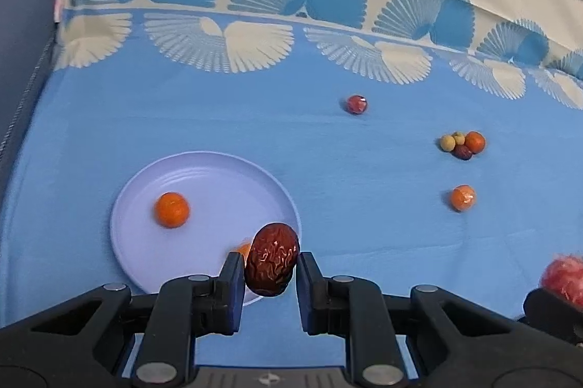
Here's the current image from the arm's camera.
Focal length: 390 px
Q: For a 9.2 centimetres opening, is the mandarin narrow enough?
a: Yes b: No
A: a
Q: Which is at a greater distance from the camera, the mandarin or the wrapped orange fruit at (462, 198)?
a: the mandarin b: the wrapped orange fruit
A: b
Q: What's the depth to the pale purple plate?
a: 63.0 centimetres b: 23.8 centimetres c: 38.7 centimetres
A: c
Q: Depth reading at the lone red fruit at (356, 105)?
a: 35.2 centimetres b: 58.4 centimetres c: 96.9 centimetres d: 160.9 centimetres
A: b
